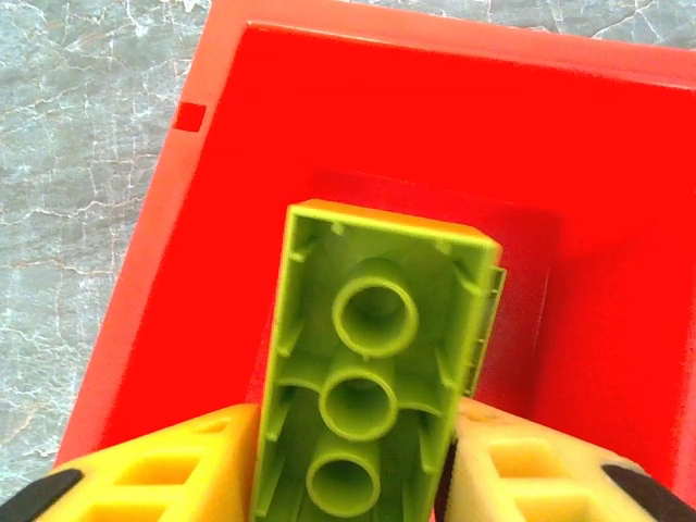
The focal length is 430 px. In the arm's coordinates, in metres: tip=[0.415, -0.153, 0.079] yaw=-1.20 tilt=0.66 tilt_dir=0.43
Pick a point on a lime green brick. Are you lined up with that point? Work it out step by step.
Lime green brick: pixel (375, 393)
Where the gripper would land if it went straight down: (348, 420)
Gap right in the picture ~ 0.006 m
Gap up in the picture ~ 0.008 m
Picture right, in the arm's axes = (cos(yaw), sin(yaw)) = (cos(-1.20), sin(-1.20)) = (0.362, -0.932)
Picture up, in the arm's axes = (-sin(yaw), cos(yaw)) = (0.932, 0.362)
Move = gap right * picture right + gap up * picture up = 0.006 * (0.362, -0.932) + 0.008 * (0.932, 0.362) = (0.010, -0.003) m
New position = tip + move = (0.415, -0.153) + (0.010, -0.003) = (0.425, -0.156) m
Length of the move = sqrt(0.010**2 + (-0.003)**2) = 0.010 m
Lined up (within 0.02 m)? 0.010 < 0.02, so yes
